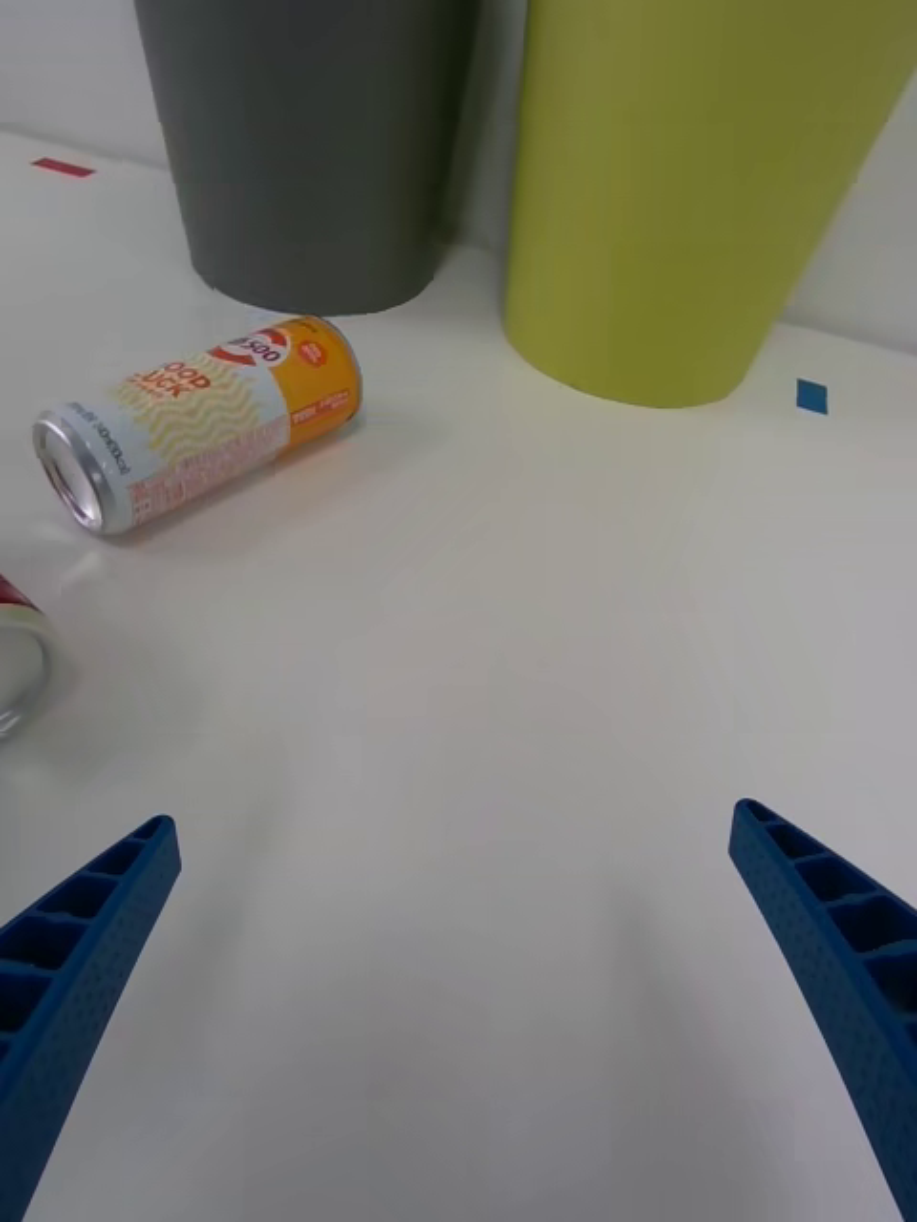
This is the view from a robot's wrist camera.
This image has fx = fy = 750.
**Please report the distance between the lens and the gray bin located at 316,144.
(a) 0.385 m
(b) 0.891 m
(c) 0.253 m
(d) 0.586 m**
a

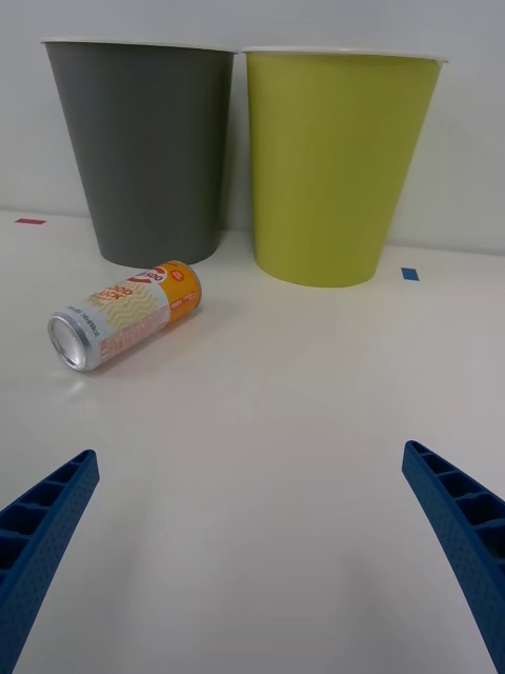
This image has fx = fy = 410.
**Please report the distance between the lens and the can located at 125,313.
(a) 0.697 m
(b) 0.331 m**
b

